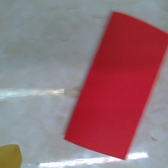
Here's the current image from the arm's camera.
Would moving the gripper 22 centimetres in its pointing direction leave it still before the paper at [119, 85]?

No.

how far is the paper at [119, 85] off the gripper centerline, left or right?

Probably 1.2 inches right.

